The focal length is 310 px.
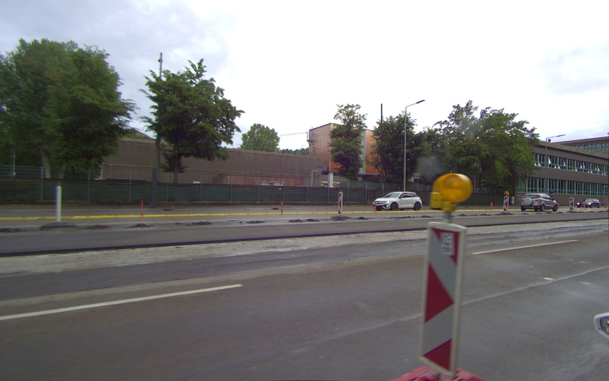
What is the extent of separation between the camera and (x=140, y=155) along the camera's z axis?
4091cm

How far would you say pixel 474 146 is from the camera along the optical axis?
40733mm

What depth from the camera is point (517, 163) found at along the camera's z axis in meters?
45.3

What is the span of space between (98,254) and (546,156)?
6744 cm

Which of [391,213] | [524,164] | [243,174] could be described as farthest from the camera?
[524,164]

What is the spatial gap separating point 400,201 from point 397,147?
13.6 m

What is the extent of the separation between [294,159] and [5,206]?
38.7 m

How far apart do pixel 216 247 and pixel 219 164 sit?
4009 centimetres

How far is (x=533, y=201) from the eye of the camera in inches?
1098

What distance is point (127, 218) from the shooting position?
12879 millimetres

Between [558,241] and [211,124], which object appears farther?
[211,124]

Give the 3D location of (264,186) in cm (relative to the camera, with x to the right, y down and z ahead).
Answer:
(-388, -53, 2830)

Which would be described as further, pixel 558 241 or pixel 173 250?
pixel 558 241

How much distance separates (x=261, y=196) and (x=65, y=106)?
15099mm

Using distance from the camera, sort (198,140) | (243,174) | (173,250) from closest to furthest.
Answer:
1. (173,250)
2. (198,140)
3. (243,174)

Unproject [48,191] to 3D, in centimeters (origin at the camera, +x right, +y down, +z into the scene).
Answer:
(-1702, -5, 2055)

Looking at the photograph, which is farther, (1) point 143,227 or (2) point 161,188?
(2) point 161,188

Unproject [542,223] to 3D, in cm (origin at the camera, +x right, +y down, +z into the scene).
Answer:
(1154, 147, 1529)

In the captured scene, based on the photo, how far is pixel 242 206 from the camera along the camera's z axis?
23.0 metres

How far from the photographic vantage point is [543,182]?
54938mm

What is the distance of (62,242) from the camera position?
7558 millimetres

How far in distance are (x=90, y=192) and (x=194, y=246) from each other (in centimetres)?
1851

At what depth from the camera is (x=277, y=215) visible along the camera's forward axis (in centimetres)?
1568
